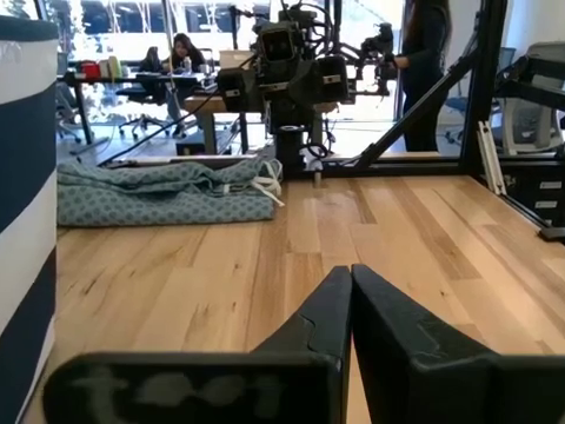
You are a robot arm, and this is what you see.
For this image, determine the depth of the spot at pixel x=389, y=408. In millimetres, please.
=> 69 mm
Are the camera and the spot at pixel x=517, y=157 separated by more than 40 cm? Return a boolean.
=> true
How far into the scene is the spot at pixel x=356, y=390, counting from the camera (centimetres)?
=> 28.6 cm
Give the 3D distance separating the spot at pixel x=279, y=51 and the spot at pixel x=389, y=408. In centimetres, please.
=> 56.1 cm
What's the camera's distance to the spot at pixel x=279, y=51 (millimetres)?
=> 560 mm
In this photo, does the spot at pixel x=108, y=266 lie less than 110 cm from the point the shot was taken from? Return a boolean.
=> true
